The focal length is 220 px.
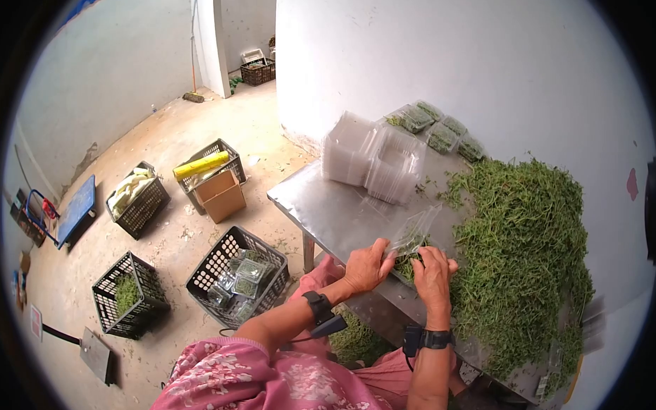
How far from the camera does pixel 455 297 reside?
1.350ft

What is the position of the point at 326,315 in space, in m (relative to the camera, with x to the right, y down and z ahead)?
(-0.003, 0.208, 0.372)

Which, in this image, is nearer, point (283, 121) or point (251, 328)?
point (251, 328)

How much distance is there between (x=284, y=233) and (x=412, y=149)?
3.398 ft

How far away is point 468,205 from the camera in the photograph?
598mm

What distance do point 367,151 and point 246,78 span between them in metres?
2.791

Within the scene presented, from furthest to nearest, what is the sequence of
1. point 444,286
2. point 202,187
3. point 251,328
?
point 202,187
point 444,286
point 251,328

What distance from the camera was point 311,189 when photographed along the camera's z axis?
0.553m

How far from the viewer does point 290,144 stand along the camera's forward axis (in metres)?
1.867

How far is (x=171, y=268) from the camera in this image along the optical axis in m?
1.131

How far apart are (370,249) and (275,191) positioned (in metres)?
0.288

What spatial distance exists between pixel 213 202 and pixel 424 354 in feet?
4.265

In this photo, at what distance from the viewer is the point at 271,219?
4.606ft

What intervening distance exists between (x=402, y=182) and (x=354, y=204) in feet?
0.471

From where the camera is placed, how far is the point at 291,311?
0.344 meters

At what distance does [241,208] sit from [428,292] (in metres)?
1.336

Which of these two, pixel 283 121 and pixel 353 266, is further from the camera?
pixel 283 121

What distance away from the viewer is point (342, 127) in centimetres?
51.2

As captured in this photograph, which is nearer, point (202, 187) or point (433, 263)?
point (433, 263)

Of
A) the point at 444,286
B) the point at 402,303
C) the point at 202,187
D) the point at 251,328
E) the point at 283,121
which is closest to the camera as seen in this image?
the point at 251,328

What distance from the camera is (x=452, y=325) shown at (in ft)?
1.229

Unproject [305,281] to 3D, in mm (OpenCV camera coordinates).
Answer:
(-69, 226, 616)

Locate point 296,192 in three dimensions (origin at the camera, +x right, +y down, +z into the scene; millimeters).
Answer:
(-80, -32, 546)
